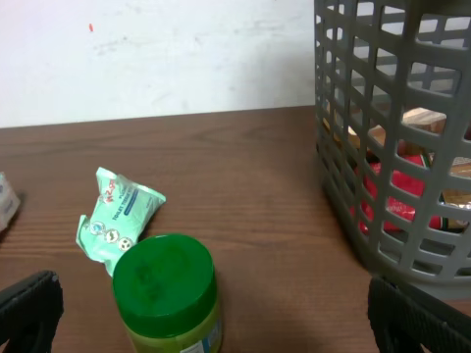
- Estimate the distance from the fingertips to the mint-green sachet.
- About 25.6 centimeters
- How big is the gap between the gripper tips and the green-lidded jar?
- About 11.6 centimeters
